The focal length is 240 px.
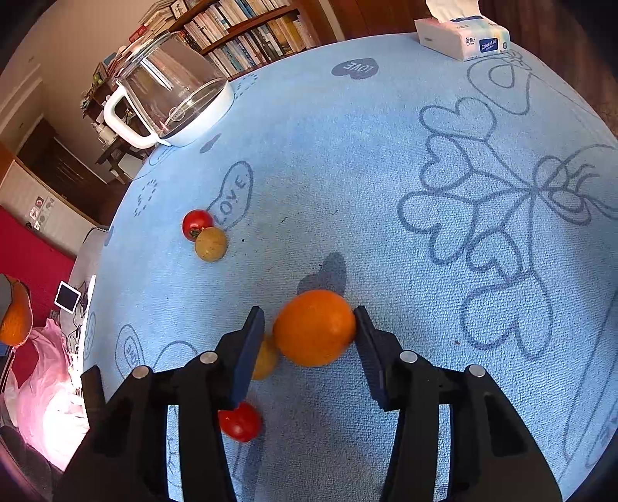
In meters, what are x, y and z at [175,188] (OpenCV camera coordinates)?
(-0.164, -0.081, 0.259)

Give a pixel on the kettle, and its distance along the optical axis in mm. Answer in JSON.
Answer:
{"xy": [170, 89], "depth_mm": 246}

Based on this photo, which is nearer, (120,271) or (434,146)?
(434,146)

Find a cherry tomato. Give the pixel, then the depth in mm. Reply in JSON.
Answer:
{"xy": [240, 422], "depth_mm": 103}

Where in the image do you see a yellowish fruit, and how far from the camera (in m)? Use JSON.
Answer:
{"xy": [265, 361], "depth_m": 0.118}

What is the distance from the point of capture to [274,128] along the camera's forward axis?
227 millimetres

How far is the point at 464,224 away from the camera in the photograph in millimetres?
117

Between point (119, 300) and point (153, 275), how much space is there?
3.18 inches

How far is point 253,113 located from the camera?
265 millimetres

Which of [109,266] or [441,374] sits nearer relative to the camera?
[441,374]

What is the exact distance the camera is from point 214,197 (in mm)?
217

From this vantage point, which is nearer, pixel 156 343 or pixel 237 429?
pixel 237 429

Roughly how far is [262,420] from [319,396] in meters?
0.04

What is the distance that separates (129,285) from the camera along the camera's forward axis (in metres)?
0.22

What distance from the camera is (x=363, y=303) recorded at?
0.13 meters

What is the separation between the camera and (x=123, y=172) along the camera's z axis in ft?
7.24

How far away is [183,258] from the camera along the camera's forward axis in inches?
7.88

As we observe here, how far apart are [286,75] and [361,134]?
224 millimetres

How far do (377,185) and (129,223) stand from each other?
337mm

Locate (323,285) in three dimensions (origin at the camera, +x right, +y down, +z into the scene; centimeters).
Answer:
(1.0, 1.9, 14.0)
